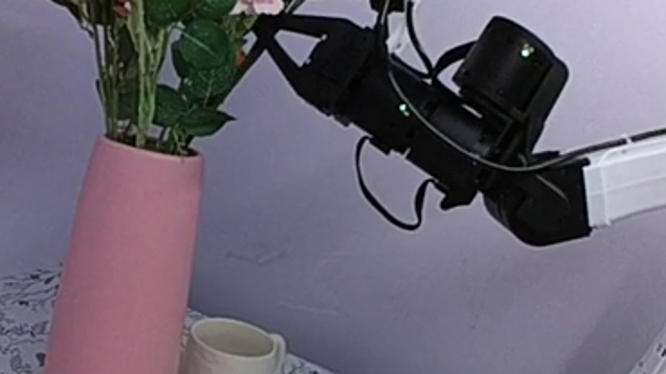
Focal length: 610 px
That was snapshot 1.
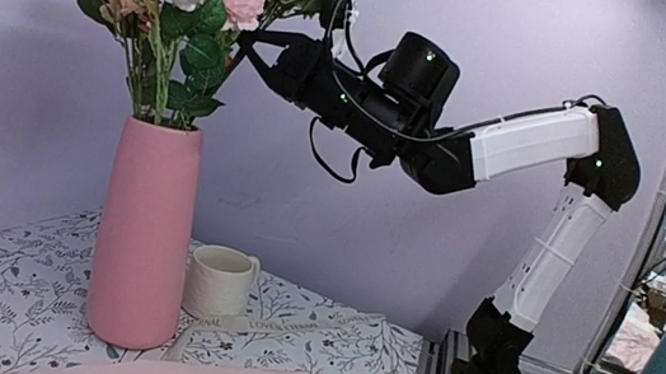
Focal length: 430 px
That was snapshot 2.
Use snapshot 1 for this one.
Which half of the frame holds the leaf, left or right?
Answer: left
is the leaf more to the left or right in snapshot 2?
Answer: left
